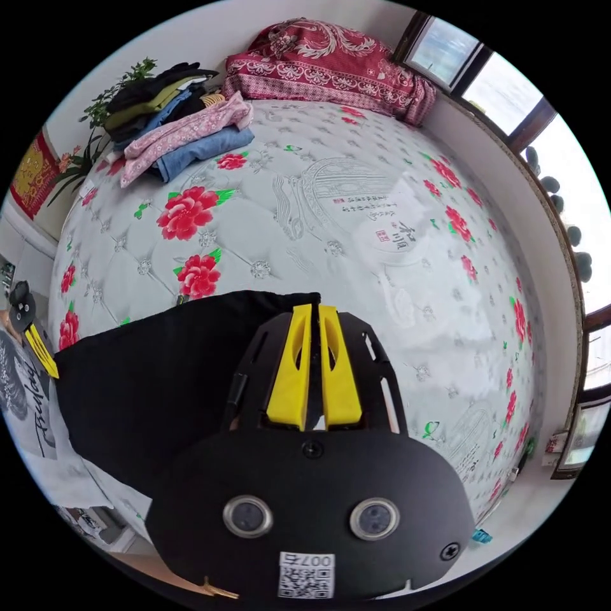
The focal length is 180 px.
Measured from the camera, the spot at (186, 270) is 25.9 cm away.
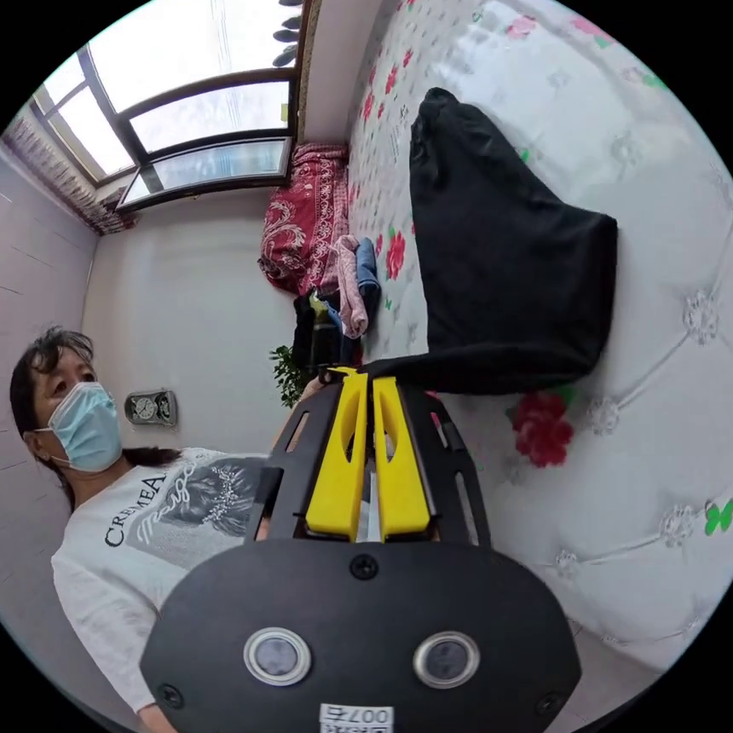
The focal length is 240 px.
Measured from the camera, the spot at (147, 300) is 142.1 cm away.
